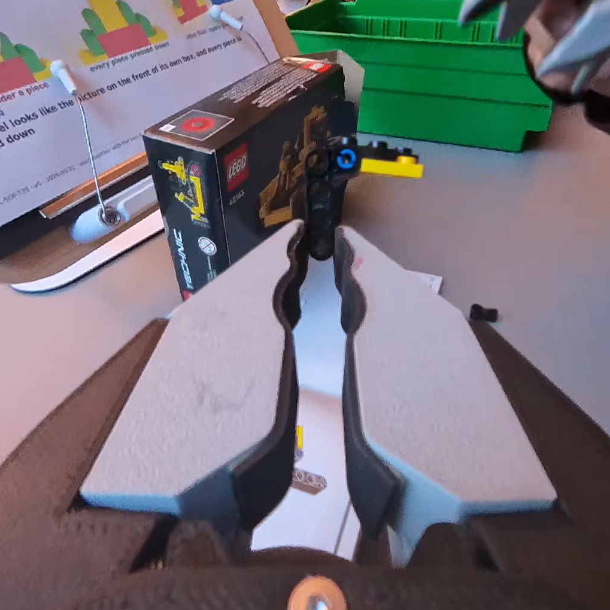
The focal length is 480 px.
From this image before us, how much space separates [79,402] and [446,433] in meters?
0.058

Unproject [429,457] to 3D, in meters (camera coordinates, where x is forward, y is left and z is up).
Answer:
(0.070, -0.018, -0.022)

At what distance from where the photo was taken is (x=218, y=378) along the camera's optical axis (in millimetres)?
84

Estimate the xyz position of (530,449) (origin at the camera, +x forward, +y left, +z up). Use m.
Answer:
(0.071, -0.033, -0.021)

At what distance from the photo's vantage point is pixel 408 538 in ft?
0.247

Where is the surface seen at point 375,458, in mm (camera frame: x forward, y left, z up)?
(71, -10, -22)

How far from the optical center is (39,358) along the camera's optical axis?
29.7cm

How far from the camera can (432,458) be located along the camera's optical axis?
7.0 centimetres

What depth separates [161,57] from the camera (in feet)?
1.065

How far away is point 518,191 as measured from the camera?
40.5 centimetres

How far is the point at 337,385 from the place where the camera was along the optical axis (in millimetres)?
263

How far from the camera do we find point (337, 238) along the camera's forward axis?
122 millimetres

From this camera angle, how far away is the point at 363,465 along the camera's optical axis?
0.239 ft
